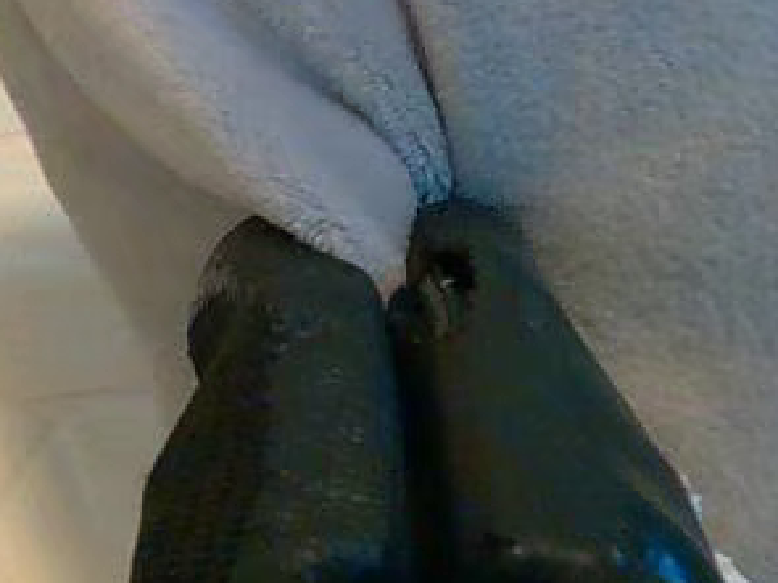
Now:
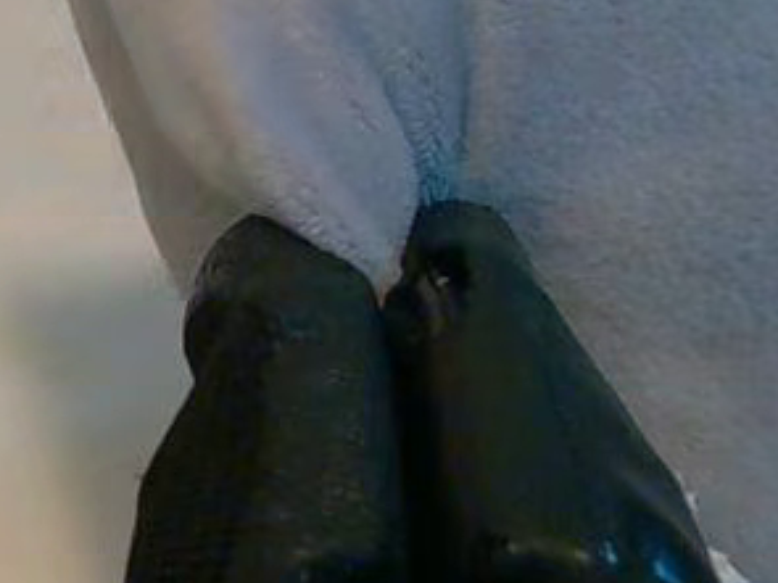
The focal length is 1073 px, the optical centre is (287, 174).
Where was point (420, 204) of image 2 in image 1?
moved
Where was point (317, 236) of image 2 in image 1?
moved
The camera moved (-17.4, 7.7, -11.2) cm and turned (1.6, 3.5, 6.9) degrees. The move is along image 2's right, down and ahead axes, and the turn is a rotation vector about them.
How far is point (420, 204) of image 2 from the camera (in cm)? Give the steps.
Same point in image 1: it moved, so can't triangulate
Estimated depth ≈ 8.9 cm
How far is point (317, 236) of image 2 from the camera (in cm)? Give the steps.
Same point in image 1: it moved, so can't triangulate
Estimated depth ≈ 8.4 cm
